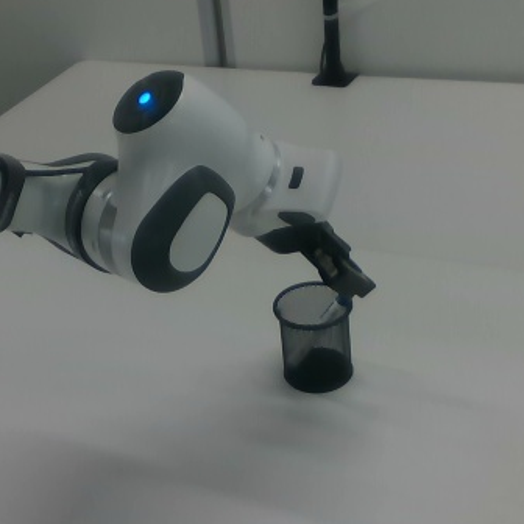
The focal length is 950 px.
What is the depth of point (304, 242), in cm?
90.9
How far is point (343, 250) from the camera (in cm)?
95.0
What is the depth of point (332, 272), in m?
0.913
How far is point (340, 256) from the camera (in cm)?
95.9
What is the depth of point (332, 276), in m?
0.912
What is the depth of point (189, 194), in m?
0.774
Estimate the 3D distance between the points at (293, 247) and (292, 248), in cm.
0.3
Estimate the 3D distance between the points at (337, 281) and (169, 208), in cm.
22.6
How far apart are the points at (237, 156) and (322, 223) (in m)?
0.146
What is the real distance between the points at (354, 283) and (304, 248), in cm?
7.2
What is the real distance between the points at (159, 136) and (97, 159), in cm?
12.5
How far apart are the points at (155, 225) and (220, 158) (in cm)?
8.3
